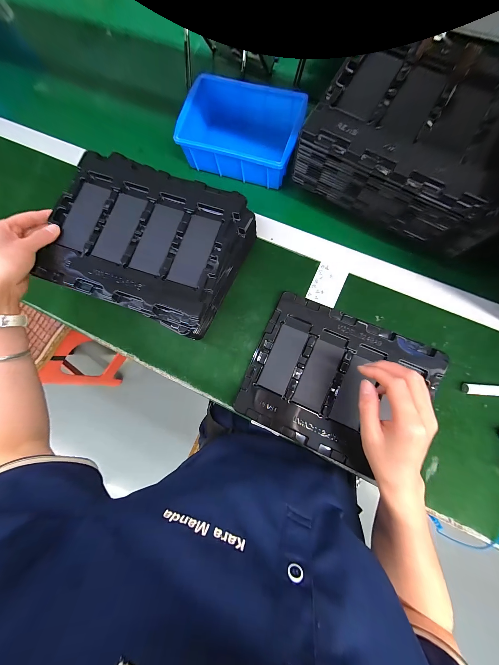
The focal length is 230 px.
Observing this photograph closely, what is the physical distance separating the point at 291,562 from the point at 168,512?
0.367ft

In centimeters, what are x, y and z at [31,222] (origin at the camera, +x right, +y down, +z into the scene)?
(-32.3, -16.2, 33.4)

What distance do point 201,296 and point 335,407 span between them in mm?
268

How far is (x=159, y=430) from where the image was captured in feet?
3.523

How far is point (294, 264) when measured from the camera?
40.1 centimetres

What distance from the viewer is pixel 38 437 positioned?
12.74 inches

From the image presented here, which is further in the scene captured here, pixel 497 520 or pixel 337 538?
pixel 497 520

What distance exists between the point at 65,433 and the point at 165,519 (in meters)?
0.880

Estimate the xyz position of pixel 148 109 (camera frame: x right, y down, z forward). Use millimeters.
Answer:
(-429, -949, 960)

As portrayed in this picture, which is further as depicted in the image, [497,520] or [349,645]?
[497,520]

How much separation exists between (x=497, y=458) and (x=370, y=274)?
33.6 centimetres

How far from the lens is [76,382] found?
884mm

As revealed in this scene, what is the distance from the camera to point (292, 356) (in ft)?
1.234

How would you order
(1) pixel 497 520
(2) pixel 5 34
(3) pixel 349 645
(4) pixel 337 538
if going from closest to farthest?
1. (3) pixel 349 645
2. (4) pixel 337 538
3. (1) pixel 497 520
4. (2) pixel 5 34

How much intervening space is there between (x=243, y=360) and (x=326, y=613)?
284 mm

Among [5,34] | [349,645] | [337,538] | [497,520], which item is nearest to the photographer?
[349,645]

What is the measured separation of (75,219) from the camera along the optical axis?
350mm

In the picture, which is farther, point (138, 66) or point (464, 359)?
point (138, 66)

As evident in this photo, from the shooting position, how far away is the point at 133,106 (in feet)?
3.086

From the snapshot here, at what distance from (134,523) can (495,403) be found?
1.627 feet

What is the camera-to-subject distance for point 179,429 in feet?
3.655

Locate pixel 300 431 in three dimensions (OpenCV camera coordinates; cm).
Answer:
(8.0, 15.7, 35.9)

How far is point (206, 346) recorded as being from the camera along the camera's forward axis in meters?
0.402
